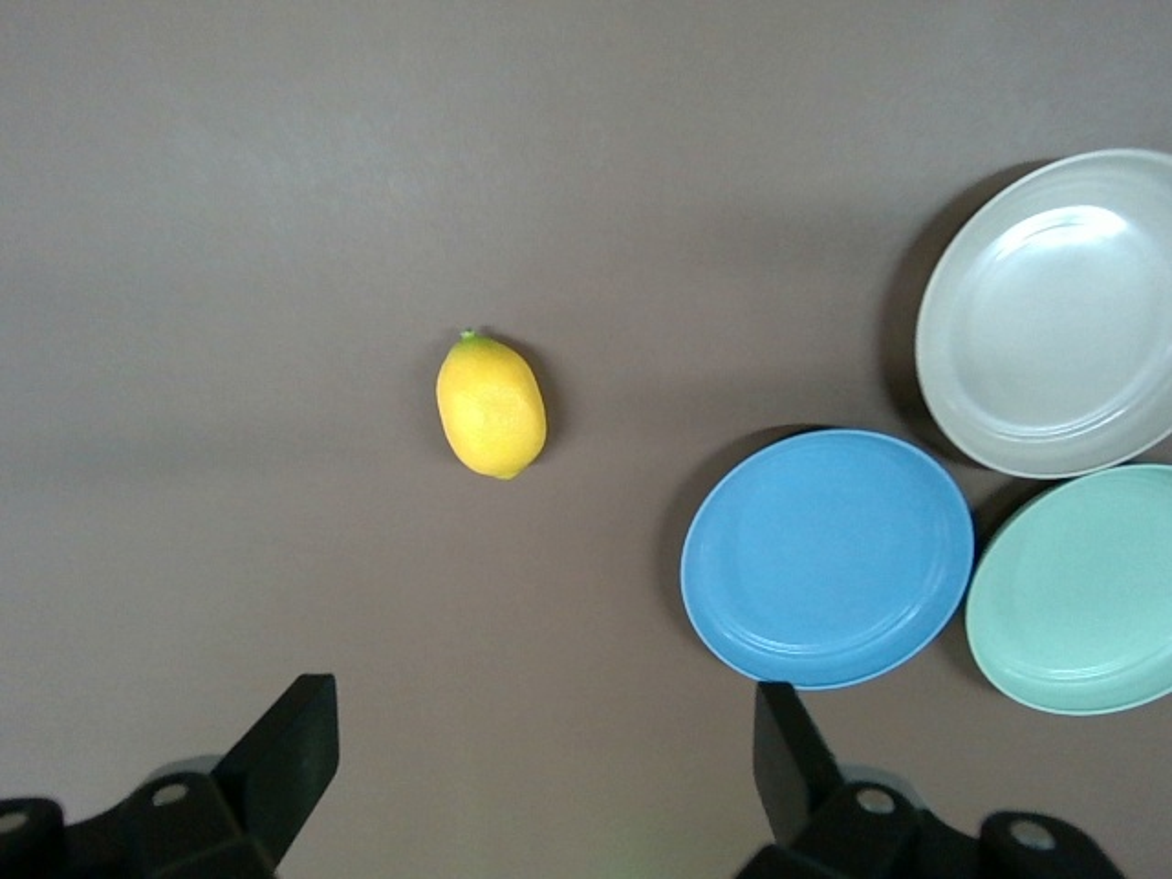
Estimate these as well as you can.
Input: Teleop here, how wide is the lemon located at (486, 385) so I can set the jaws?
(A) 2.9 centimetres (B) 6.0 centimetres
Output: (B)
